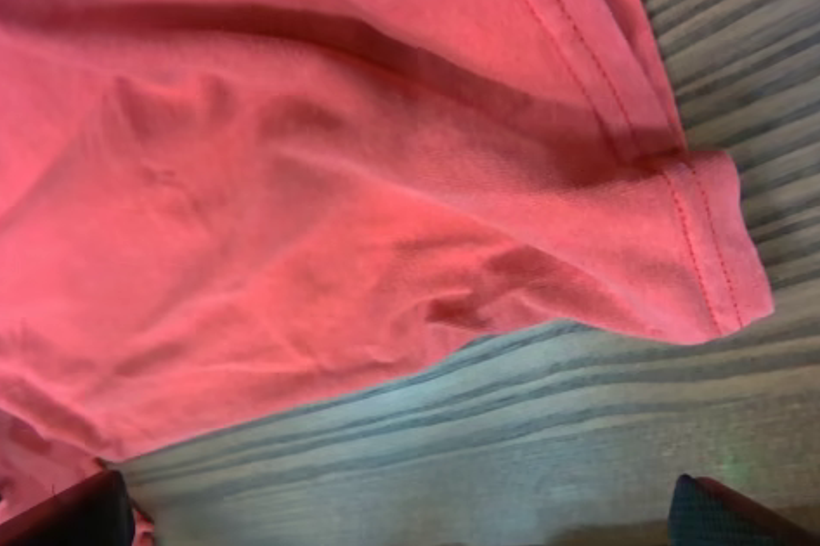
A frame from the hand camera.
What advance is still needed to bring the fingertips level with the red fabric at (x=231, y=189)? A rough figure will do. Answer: 5 inches
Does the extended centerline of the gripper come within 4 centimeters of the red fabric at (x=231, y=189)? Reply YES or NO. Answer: NO
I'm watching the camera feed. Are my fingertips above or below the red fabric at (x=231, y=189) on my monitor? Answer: below
